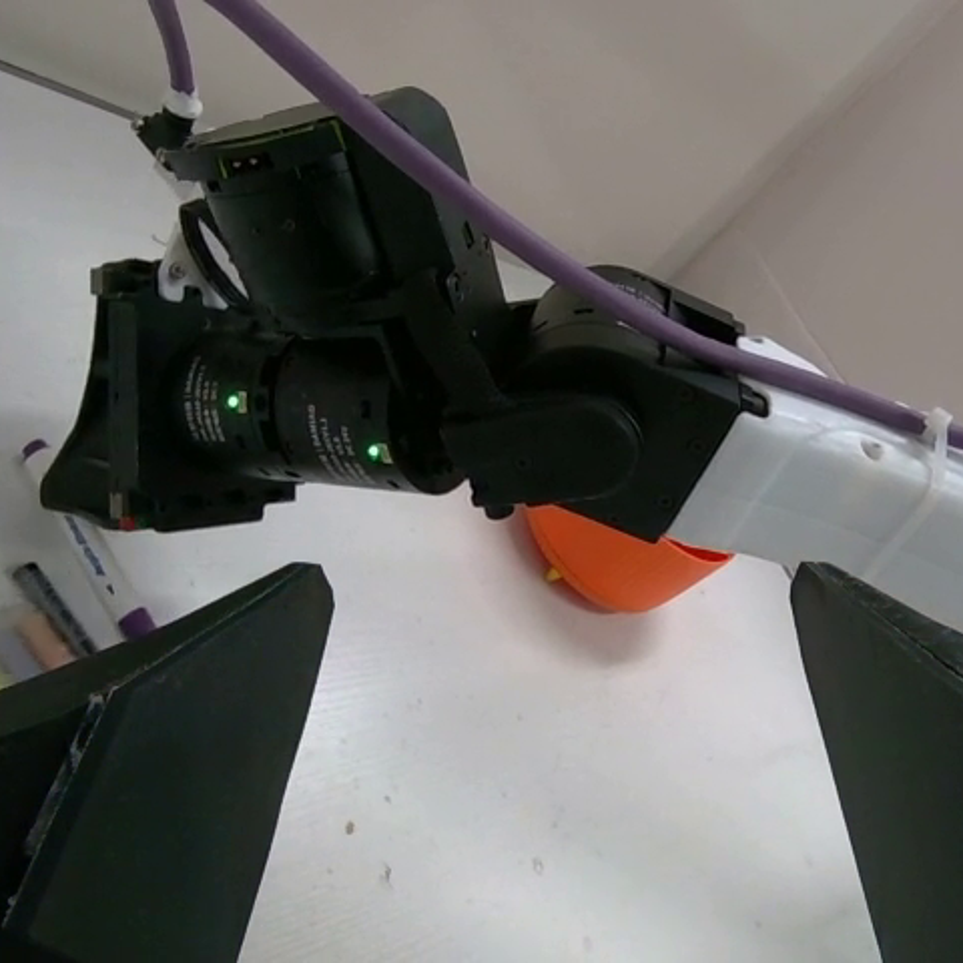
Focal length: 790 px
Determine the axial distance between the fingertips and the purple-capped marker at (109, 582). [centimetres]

Roughly 10.2 centimetres.

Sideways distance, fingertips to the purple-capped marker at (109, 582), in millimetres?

Approximately 203 millimetres left.

